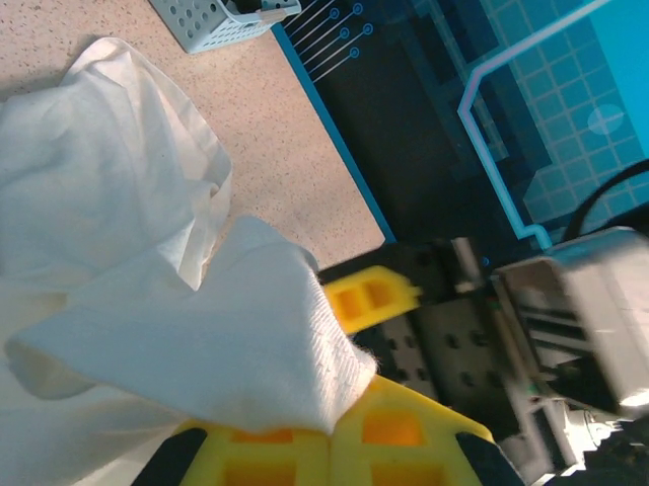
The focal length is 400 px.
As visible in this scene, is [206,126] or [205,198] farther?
[206,126]

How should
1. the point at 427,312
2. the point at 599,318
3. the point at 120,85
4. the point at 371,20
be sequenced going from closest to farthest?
the point at 599,318 → the point at 427,312 → the point at 120,85 → the point at 371,20

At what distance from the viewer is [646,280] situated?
95mm

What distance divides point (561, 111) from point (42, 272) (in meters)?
0.677

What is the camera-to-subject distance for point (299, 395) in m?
0.066

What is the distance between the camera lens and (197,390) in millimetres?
71

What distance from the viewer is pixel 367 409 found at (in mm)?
71

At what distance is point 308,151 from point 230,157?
0.177 meters

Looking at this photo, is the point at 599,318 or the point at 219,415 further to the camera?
the point at 599,318

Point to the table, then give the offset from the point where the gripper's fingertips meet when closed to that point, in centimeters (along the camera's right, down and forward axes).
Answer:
(294,132), offset (-4.7, -20.5, 51.8)

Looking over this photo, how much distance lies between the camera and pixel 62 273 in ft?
0.847

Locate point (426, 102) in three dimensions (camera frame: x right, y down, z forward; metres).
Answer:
(0.174, -0.239, 0.671)

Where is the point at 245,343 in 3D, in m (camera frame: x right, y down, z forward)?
(-0.015, 0.019, 0.075)

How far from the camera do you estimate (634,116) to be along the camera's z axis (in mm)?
559

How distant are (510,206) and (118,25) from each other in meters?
0.622

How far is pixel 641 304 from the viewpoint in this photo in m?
0.094

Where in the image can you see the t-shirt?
[122,253]

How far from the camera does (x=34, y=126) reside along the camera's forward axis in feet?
0.904

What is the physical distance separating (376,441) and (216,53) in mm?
561
